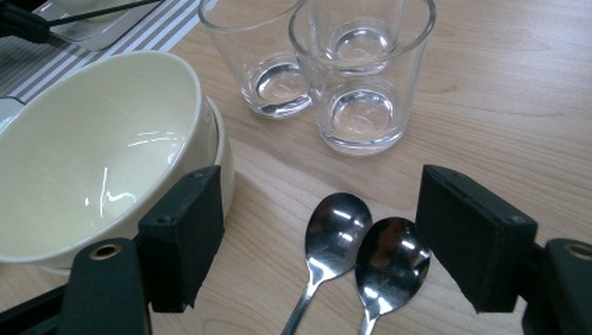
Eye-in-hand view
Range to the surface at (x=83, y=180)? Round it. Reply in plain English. Depth: 19 centimeters.
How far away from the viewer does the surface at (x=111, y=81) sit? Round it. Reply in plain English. 18 centimeters from the camera.
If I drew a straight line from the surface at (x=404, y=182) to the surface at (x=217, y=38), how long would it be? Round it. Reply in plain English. Roughly 15 centimeters in a straight line.
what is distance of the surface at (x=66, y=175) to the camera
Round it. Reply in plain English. Estimated at 18 centimeters.
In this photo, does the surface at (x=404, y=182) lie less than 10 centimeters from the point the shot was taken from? No
